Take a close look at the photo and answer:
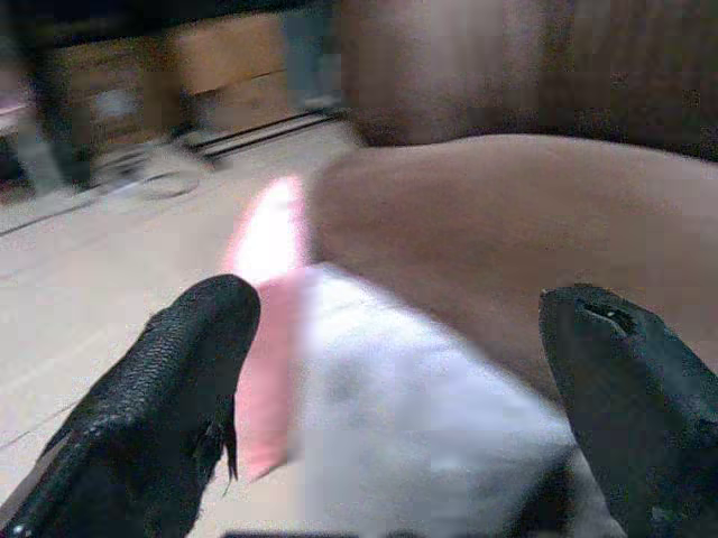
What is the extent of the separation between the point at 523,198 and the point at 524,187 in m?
0.028

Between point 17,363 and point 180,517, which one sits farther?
point 17,363

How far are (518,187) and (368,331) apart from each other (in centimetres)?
26.5

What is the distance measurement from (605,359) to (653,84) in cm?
77.1

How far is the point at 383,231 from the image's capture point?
0.517m

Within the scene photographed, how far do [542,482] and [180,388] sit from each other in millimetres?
302

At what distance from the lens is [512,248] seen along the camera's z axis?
450 mm

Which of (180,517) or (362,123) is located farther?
(362,123)

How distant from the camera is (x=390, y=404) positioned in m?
0.348

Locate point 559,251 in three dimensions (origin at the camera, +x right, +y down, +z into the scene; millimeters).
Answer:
(188, -17, 437)

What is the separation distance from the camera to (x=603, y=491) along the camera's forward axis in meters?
0.079

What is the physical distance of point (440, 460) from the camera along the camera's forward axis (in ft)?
1.047

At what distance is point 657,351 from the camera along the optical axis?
0.068m

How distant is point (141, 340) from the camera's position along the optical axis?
0.071 metres

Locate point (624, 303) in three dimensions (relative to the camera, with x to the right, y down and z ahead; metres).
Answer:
(0.045, 0.006, 0.079)

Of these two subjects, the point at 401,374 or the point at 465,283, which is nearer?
the point at 401,374

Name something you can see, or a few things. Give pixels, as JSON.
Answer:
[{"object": "pink pillow", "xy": [267, 324]}]

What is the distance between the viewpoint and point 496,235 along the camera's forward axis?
1.532ft
